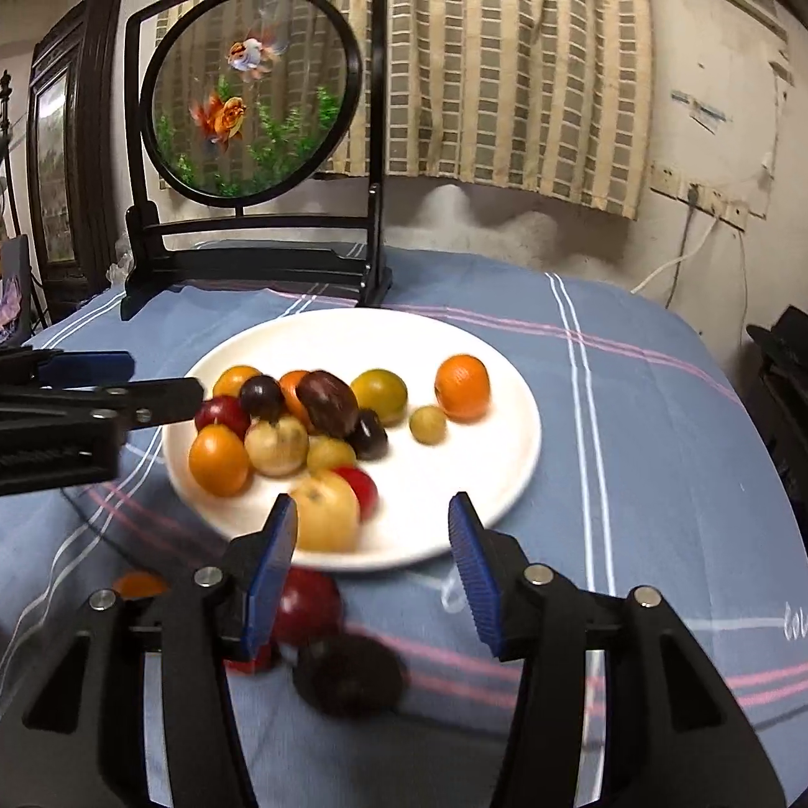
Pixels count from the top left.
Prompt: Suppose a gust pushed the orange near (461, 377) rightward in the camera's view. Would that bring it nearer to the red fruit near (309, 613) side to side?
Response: no

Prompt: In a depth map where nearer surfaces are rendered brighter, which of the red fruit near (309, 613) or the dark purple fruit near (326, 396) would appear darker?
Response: the dark purple fruit

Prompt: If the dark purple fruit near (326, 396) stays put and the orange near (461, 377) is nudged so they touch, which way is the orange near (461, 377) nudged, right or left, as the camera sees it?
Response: left

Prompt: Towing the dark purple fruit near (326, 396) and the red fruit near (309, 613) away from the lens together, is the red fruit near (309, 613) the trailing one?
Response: yes

